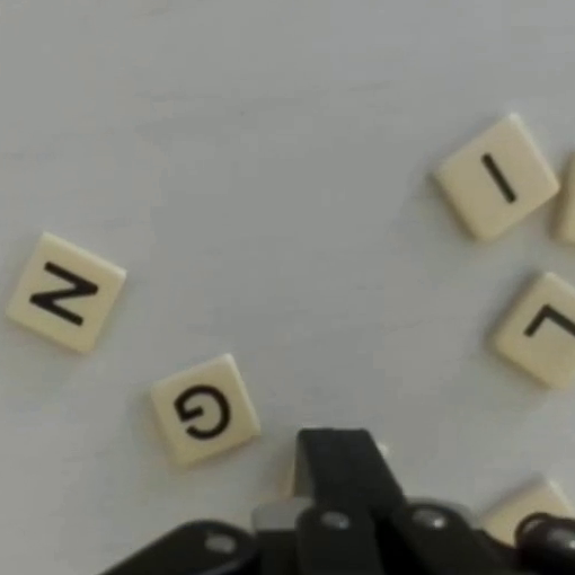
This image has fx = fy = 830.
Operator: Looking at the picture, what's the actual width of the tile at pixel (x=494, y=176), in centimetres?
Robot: 1.9 centimetres
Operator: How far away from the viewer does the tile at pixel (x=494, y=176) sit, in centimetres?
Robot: 16.0 centimetres
